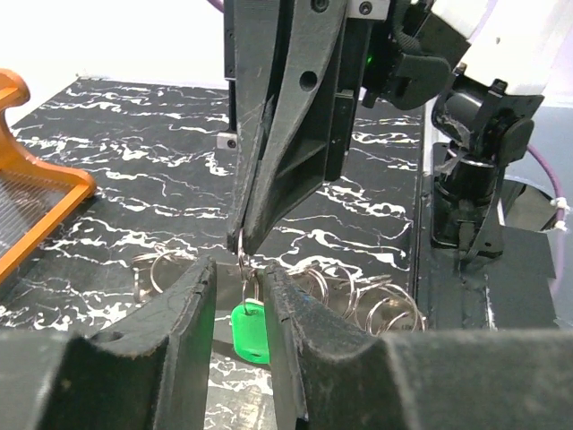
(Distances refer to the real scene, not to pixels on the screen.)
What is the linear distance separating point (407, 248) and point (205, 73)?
54.1cm

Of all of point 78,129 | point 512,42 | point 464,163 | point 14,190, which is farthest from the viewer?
point 78,129

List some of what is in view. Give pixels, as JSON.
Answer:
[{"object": "green key", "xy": [250, 331]}]

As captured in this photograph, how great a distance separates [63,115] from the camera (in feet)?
2.245

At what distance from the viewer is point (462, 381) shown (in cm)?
3.2

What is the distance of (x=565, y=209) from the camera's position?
473 millimetres

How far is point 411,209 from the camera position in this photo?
0.482m

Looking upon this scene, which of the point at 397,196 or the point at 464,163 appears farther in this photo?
the point at 397,196

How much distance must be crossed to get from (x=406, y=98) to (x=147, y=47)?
636 millimetres

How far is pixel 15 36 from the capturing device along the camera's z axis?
2.118 feet

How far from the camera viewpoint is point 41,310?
1.232 feet

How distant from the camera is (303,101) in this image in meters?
0.174

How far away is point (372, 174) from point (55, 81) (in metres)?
0.666

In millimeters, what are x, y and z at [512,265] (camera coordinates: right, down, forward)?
(229, 52, 418)

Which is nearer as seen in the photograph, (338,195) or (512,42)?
(512,42)

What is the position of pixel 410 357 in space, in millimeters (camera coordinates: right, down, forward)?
(10, 12, 33)

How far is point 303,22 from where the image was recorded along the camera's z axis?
171mm

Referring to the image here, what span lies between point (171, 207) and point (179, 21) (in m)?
0.410
